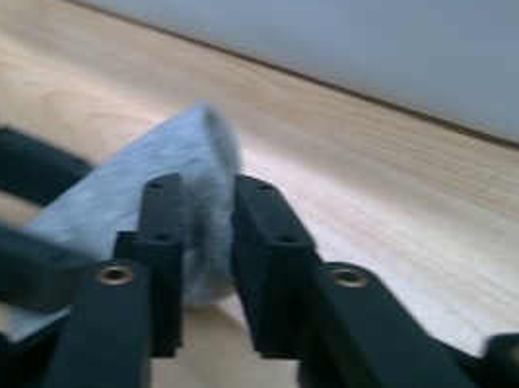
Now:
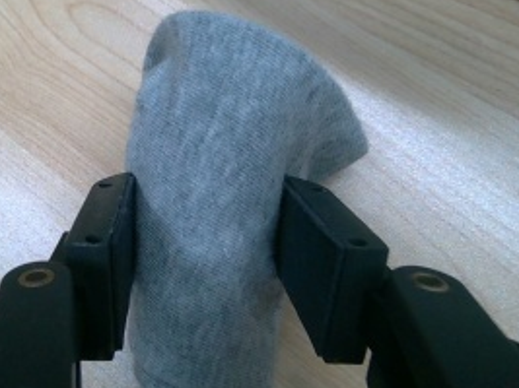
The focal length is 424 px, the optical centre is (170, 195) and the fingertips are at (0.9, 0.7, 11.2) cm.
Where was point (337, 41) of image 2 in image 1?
[329, 157]
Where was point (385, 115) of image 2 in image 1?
[376, 204]
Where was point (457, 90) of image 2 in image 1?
[426, 186]
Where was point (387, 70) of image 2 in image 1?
[371, 175]
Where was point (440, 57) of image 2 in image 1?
[407, 165]
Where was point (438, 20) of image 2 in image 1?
[400, 142]
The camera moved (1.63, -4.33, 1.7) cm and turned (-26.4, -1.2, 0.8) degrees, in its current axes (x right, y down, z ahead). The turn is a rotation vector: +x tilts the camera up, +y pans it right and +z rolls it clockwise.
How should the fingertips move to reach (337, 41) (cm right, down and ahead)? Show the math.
Same point in image 1: (329, 157)
Lens distortion: small
With the camera's turn undone = (329, 157) rotated by (26.4, 1.2, -0.8) degrees = (365, -69)
Parallax in y = -69 − 41 = -110 px
Pixels from centre = -69 − 195 = -264 px
Depth = (focal length × move down − pixels from centre × move ahead) ÷ parallax = (424 × (-4.33) − (-264) × 1.7) ÷ (-110) = (-1835.92 − (-448.8)) ÷ (-110) = -1387.12 ÷ (-110) = 12.6 cm
Right of the camera = (x − centre x) × depth ÷ focal length = (337 − 170) × 12.6 ÷ 424 = 5.0 cm
Down from the camera = (y − centre y) × depth ÷ focal length = (41 − 195) × 12.6 ÷ 424 = -4.6 cm
From the fingertips = (right, down, depth) − fingertips = (5.0, -4.6, 12.6) − (0.9, 0.7, 11.2) = (4.1, -5.3, 1.4) cm
Between the fingers? no
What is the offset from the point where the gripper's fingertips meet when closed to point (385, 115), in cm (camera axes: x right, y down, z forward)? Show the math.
Same point in image 1: (376, 204)
Lens distortion: small
With the camera's turn undone = (376, 204) rotated by (26.4, 1.2, -0.8) degrees = (409, -9)
Parallax in y = -9 − 115 = -124 px
Pixels from centre = -9 − 195 = -204 px
Depth = (focal length × move down − pixels from centre × move ahead) ÷ parallax = (424 × (-4.33) − (-204) × 1.7) ÷ (-124) = (-1835.92 − (-346.8)) ÷ (-124) = -1489.12 ÷ (-124) = 12.0 cm
Right of the camera = (x − centre x) × depth ÷ focal length = (385 − 170) × 12.0 ÷ 424 = 6.1 cm
Down from the camera = (y − centre y) × depth ÷ focal length = (115 − 195) × 12.0 ÷ 424 = -2.3 cm
From the fingertips = (right, down, depth) − fingertips = (6.1, -2.3, 12.0) − (0.9, 0.7, 11.2) = (5.2, -3.0, 0.8) cm
Between the fingers? no
